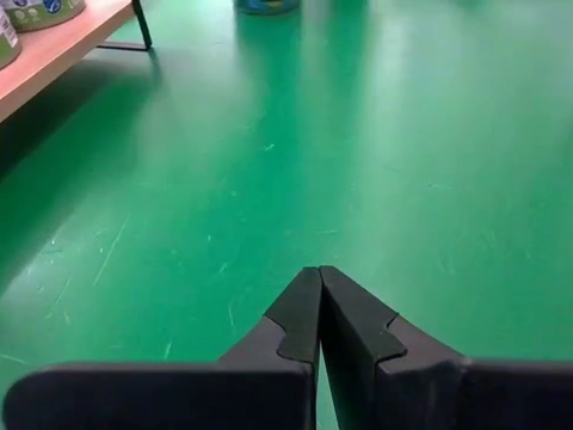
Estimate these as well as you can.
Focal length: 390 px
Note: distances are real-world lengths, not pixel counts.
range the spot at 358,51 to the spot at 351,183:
17.7 cm
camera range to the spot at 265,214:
22.4 cm
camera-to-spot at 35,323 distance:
18.3 cm
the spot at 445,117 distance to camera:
28.0 cm
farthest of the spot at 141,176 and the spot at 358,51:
the spot at 358,51
